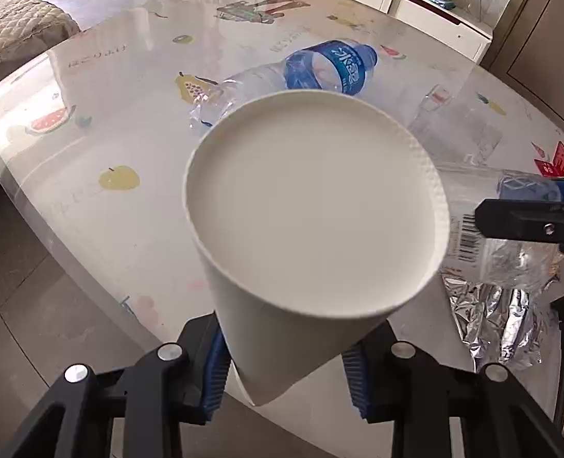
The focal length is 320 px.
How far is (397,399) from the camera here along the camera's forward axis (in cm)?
6.4

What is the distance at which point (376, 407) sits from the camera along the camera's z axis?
64 millimetres

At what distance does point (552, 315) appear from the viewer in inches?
8.59

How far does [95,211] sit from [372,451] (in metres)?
0.245

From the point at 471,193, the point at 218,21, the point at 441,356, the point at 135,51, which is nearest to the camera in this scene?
the point at 471,193

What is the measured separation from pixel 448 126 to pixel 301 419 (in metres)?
0.346

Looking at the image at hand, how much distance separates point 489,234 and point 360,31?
450 millimetres

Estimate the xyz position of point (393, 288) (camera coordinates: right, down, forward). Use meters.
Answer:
(0.019, 0.010, 0.051)

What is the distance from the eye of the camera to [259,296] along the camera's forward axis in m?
0.048

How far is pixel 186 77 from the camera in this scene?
11.68 inches

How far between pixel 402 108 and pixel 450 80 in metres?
0.175

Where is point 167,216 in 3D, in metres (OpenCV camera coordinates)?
(-0.080, -0.008, 0.211)

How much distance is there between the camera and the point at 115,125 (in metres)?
0.248

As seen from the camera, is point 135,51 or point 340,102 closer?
point 340,102

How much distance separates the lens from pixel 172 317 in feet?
0.583

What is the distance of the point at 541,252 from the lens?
0.128 metres

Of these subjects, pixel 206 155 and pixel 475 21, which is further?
pixel 475 21
